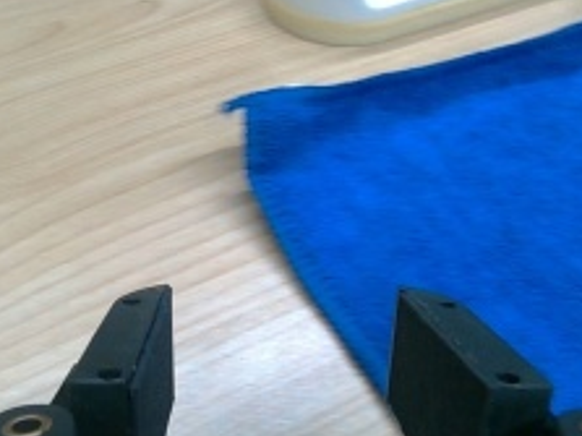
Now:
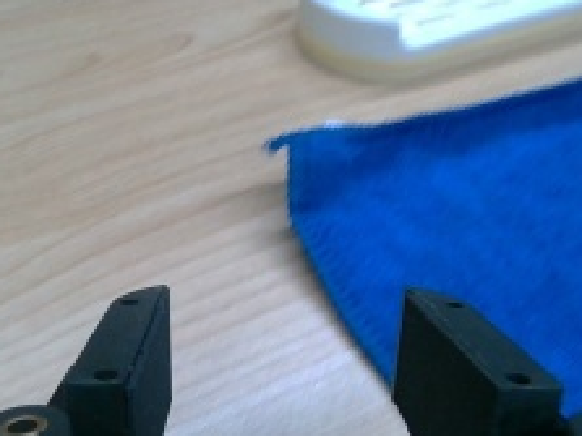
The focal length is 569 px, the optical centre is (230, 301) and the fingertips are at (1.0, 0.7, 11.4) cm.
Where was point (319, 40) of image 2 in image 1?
[284, 2]
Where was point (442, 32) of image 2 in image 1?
out of view
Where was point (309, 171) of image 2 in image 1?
[267, 132]
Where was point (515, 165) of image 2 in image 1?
[477, 124]
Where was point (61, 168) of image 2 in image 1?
[25, 136]
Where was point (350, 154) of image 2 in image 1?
[310, 115]
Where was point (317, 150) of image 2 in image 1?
[275, 111]
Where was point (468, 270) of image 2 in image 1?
[424, 227]
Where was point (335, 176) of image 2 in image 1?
[295, 137]
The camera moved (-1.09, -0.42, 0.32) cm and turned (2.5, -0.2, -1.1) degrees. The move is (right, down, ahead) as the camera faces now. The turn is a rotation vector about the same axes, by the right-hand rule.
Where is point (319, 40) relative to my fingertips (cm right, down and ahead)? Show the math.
In image 1: (284, 2)
Lens distortion: small
Corrected for the turn = (284, 2) rotated by (-2.5, 0.2, 1.1) degrees = (290, 34)
Parallax in x = 290 - 319 = -29 px
Pixels from centre = 290 - 230 = 60 px
Depth = (focal length * move right - pixels from centre * move ahead) / parallax = (569 * (-1.09) - 60 * 0.32) / (-29) = (-620.21 - 19.2) / (-29) = -639.41 / (-29) = 22.0 cm
Right of the camera = (x - centre x) * depth / focal length = (319 - 230) * 22.0 / 569 = 3.4 cm
Down from the camera = (y - centre y) * depth / focal length = (40 - 301) * 22.0 / 569 = -10.1 cm
Offset = (right, down, depth) - fingertips = (3.4, -10.1, 22.0) - (1.0, 0.7, 11.4) = (2.4, -10.8, 10.6) cm
Between the fingers? no
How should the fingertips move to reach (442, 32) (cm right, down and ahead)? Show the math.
In image 1: out of view, so can't triangulate
Estimated depth ≈ 22.2 cm
Right of the camera = (x - centre x) * depth / focal length = (442 - 230) * 22.2 / 569 = 8.3 cm
Down from the camera = (y - centre y) * depth / focal length = (32 - 301) * 22.2 / 569 = -10.5 cm
Offset = (right, down, depth) - fingertips = (8.3, -10.5, 22.2) - (1.0, 0.7, 11.4) = (7.3, -11.2, 10.8) cm
Between the fingers? no
